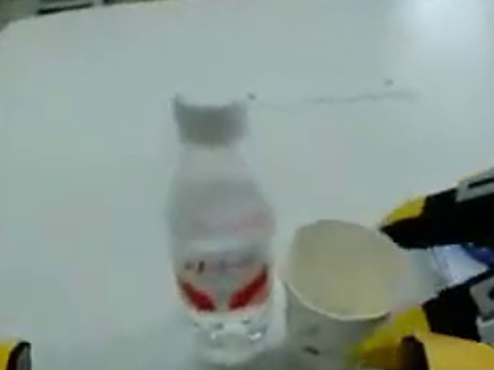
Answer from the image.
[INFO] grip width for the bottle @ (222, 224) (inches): 1.9
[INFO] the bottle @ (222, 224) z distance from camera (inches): 7.7
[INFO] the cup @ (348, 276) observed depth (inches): 9.8
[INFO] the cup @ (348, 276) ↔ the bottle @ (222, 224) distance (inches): 4.1
